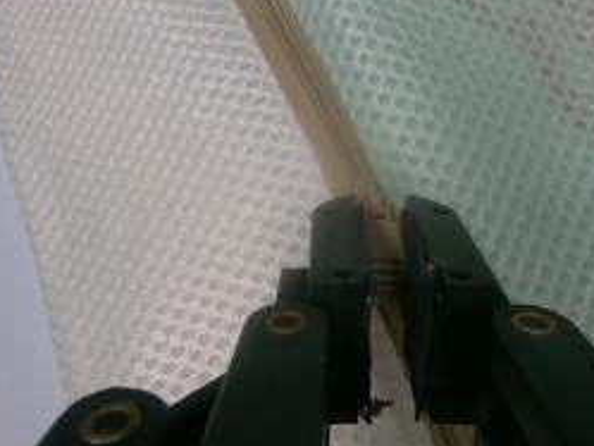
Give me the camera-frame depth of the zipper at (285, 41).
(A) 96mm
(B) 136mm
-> (B)
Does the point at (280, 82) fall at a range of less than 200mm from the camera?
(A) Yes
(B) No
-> (A)
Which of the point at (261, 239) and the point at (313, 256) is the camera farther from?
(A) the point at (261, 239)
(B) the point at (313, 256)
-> (A)
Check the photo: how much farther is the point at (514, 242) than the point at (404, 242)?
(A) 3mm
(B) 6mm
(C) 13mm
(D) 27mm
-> (D)
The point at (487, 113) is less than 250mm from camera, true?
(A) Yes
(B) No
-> (A)
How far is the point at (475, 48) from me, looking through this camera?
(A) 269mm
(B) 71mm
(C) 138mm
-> (C)
